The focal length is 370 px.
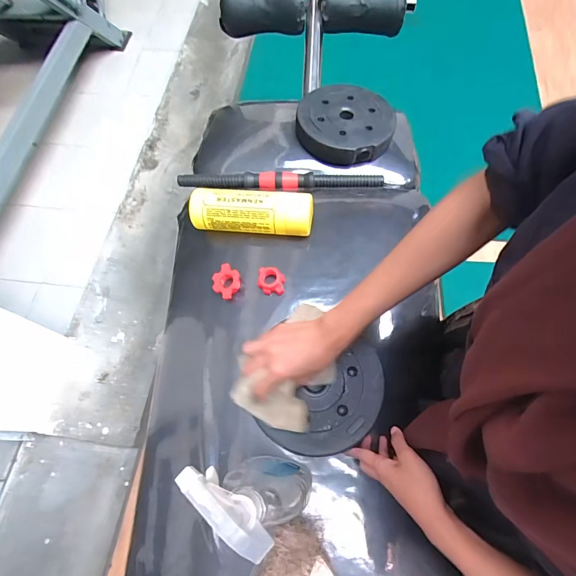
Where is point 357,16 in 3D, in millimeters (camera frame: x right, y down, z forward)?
(177, -690, 934)

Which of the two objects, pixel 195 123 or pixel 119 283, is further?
pixel 195 123

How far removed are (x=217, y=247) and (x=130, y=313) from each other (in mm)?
709

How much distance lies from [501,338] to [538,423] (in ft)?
0.171

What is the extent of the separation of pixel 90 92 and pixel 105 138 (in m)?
0.255

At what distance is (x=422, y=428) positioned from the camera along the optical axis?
0.402m

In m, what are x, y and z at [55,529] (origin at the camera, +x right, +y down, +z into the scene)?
(-0.643, 0.668, 1.013)

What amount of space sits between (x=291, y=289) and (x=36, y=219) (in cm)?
151.1

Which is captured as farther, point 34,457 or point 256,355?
point 34,457

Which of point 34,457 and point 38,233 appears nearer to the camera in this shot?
point 34,457

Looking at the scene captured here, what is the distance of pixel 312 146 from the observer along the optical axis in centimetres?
66.1

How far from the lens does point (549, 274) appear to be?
0.180 m

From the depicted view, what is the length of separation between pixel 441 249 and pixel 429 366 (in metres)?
0.254

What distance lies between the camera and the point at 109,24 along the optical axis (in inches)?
66.79

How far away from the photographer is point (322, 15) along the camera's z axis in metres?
0.892

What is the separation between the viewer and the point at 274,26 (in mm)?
944

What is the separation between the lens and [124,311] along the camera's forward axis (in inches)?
46.34

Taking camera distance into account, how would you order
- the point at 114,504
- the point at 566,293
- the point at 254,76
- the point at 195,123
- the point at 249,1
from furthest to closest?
the point at 195,123
the point at 254,76
the point at 114,504
the point at 249,1
the point at 566,293

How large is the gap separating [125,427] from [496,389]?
1.069 meters

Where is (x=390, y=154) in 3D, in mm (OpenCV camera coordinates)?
(198, -259, 709)

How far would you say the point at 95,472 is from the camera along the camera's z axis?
105.5cm

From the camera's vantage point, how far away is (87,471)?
3.468 ft

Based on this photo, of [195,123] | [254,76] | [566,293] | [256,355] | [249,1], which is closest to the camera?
[566,293]
